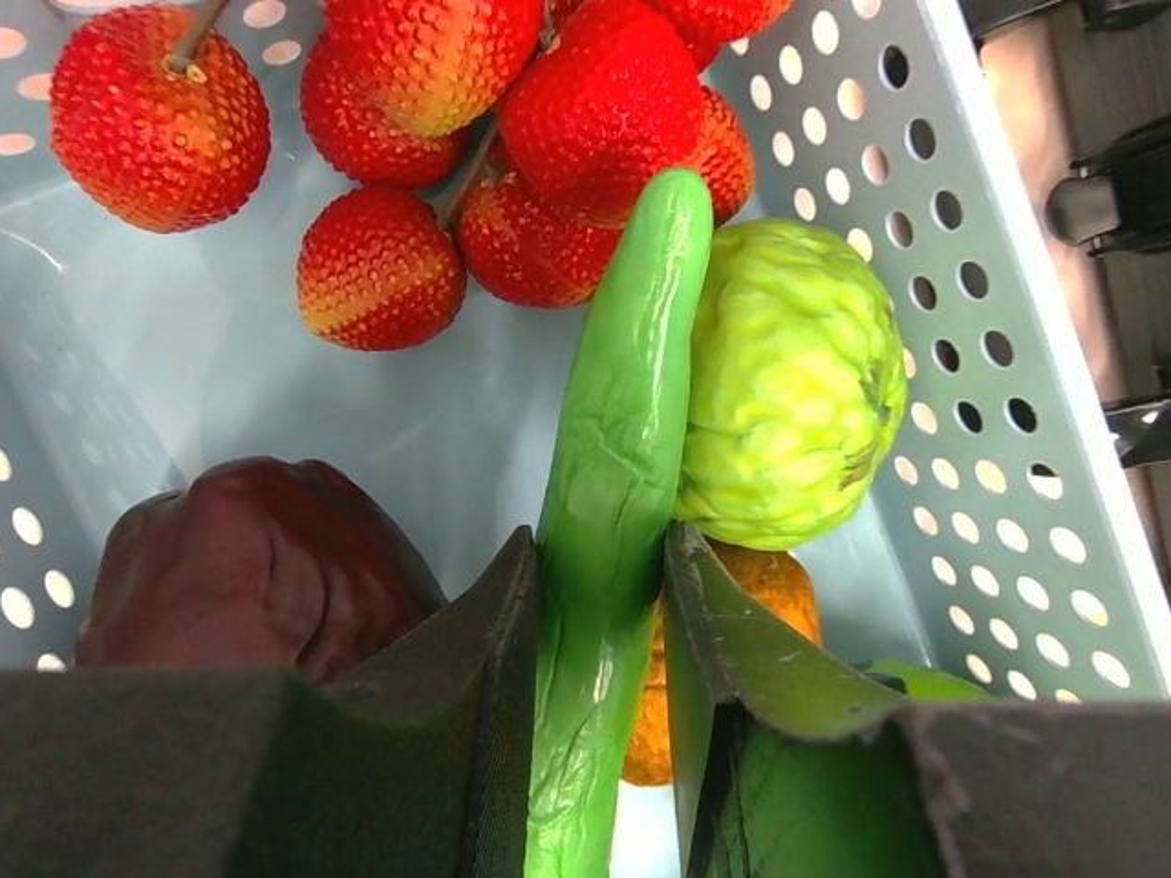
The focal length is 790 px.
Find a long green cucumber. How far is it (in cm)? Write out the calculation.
Location: (613, 485)
Edges: (543, 512), (664, 533)
Apparent size = sqrt((664 - 543)**2 + (533 - 512)**2) = 123 px
True size ~ 2.0 cm
Depth = focal length * true size / apparent size = 790 * 2.0 / 123 = 12.8 cm
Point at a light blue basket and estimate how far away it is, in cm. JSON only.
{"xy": [63, 355], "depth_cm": 18.3}
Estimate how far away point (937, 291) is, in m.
0.16
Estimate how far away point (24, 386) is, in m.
0.18
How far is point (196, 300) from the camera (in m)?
0.19
